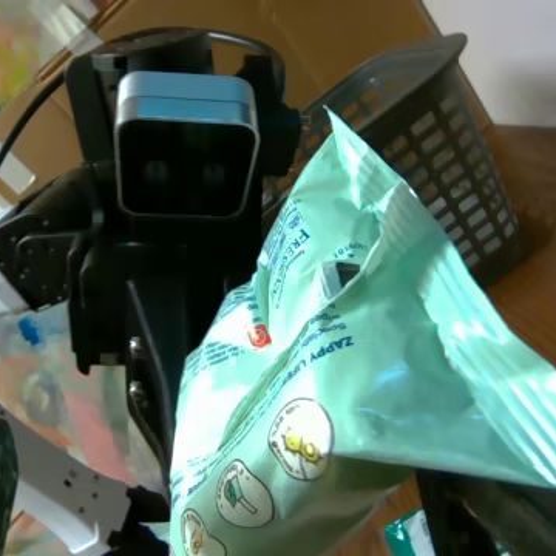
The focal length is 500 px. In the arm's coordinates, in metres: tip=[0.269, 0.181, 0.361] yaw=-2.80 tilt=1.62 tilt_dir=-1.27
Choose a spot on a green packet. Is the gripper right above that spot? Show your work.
Green packet: pixel (363, 377)
Where the gripper would land: below the image
Error right in the image ≈ 0.035 m
Error up in the image ≈ -0.011 m (as if seen from straight overhead; perspective puts the point's pixel above the landing spot)
Image right, in the arm's axes = (cos(yaw), sin(yaw)) = (cos(-2.80), sin(-2.80)) = (-0.942, -0.335)
Image up, in the arm's axes = (-sin(yaw), cos(yaw)) = (0.335, -0.942)
Move = error right × image right + error up × image up = 0.035 × (-0.942, -0.335) + (-0.011) × (0.335, -0.942) = (-0.037, -0.001) m
New position = tip + move = (0.269, 0.181) + (-0.037, -0.001) = (0.232, 0.180) m
Length of the move = √((-0.037)² + (-0.001)²) = 0.037 m
Lined up (within 0.02 m)? 0.037 ≥ 0.02, so no
